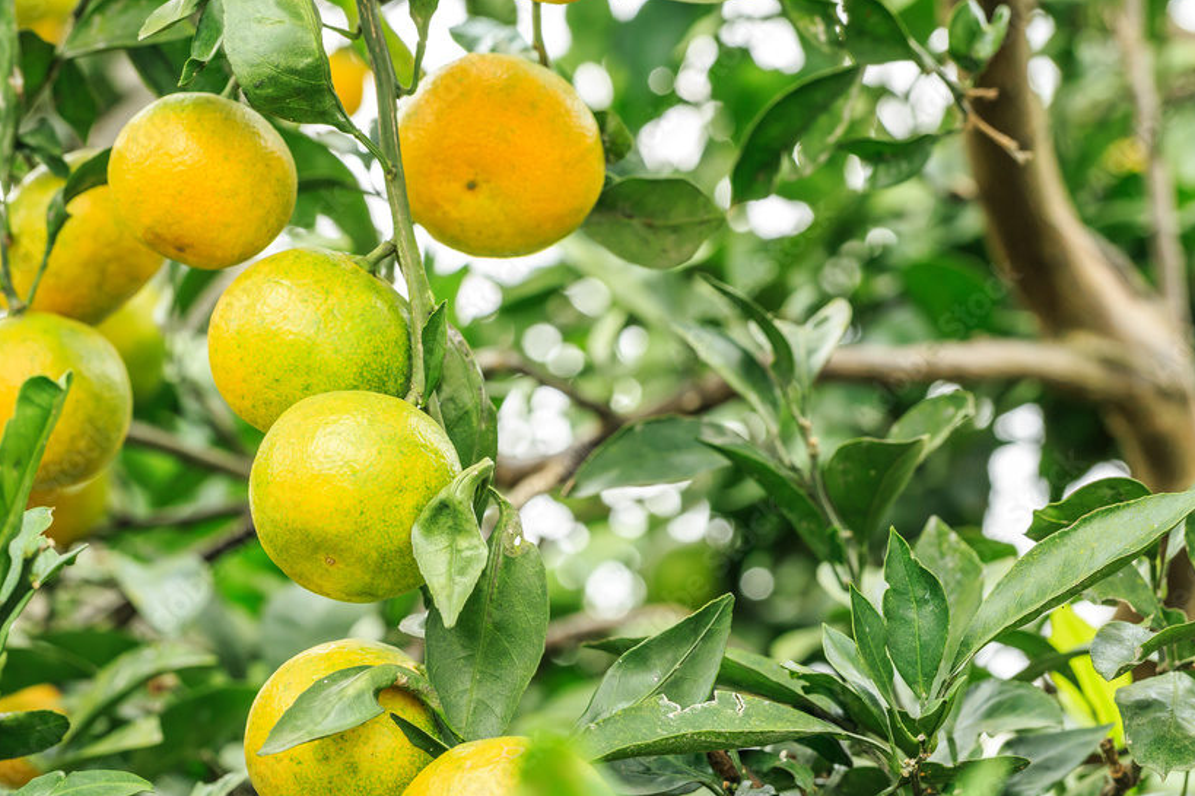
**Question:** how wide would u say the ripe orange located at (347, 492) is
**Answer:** 6.3 centimeters

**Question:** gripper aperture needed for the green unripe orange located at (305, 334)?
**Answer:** 6.8 centimeters

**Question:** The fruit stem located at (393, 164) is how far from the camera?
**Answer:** 51.2 centimeters

